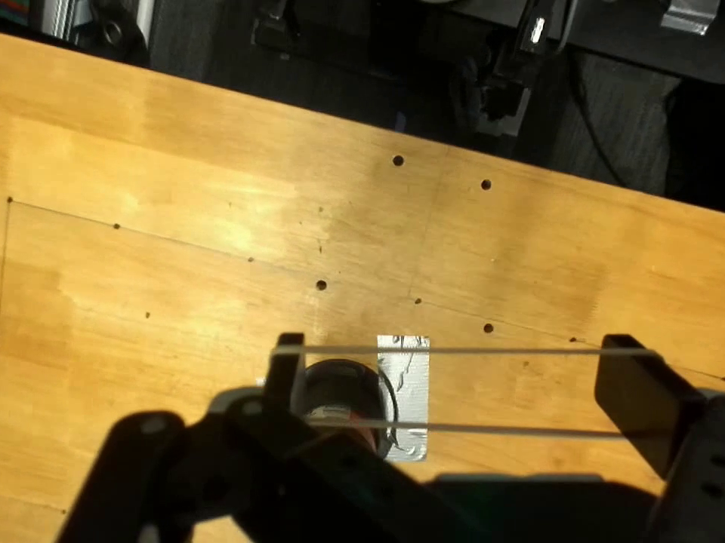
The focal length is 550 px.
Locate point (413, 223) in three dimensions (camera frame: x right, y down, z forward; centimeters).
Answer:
(4.6, -4.3, 50.0)

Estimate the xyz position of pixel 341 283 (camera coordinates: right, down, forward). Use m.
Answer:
(-0.020, 0.011, 0.513)

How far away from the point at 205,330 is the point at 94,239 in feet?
0.440

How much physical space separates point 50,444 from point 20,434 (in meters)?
0.033

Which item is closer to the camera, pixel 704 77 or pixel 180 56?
pixel 704 77

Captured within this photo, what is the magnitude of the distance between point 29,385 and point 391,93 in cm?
99.7

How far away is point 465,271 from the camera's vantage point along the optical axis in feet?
1.663

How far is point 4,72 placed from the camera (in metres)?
0.484

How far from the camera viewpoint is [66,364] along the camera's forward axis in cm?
53.7

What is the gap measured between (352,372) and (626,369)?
0.380 metres

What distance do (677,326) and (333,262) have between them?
12.53 inches

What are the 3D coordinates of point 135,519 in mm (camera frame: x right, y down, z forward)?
(-34, 37, 83)

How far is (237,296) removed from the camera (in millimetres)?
519

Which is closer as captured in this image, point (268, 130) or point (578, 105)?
point (268, 130)

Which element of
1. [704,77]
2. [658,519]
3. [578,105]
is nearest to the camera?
[658,519]

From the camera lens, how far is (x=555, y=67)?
1287mm

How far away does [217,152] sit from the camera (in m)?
0.493

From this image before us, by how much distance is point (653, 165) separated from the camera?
1329 mm

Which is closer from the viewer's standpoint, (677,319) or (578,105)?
(677,319)

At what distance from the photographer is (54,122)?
49.2 centimetres

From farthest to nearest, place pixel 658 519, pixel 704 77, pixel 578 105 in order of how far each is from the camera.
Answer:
pixel 578 105 → pixel 704 77 → pixel 658 519

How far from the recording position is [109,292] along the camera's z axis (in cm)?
52.2

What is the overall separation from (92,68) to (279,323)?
0.280 m
